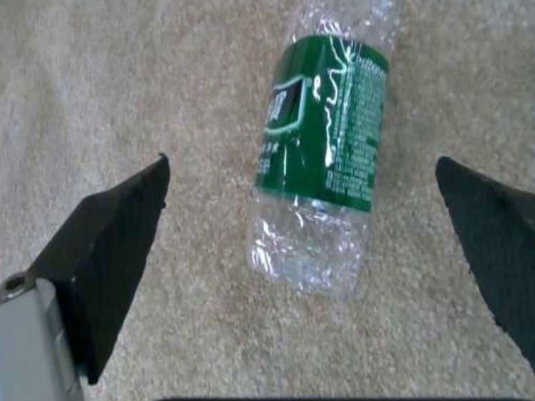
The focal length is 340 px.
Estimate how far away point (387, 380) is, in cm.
17.2
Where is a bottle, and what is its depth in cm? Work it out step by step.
Pixel: (311, 196)
Opposite edges: (272, 94), (383, 109)
Size in pixels = sqrt((383 - 272)^2 + (109 - 94)^2) = 112 px
Actual size: about 5.3 cm
Distance from the camera = focal length * actual size / size in pixels = 340 * 5.3 / 112 = 16.1 cm
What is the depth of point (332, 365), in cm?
18.8
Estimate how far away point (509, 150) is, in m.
0.16
